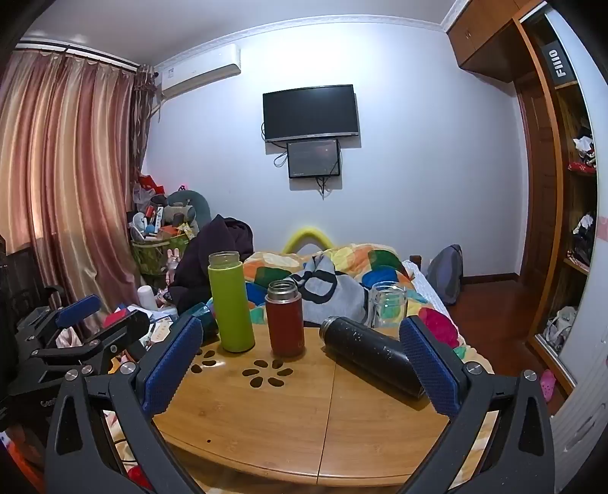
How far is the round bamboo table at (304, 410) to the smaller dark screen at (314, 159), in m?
1.72 meters
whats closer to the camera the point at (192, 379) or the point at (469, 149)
the point at (192, 379)
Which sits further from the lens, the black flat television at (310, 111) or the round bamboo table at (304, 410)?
the black flat television
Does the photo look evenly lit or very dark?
The room is fairly evenly lit, and the objects on the table are easy to see.
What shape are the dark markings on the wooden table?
They are shaped like paw prints.
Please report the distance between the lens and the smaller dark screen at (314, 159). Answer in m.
1.70 meters
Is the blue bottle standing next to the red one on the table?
The bottle standing next to the red one is green, not blue.
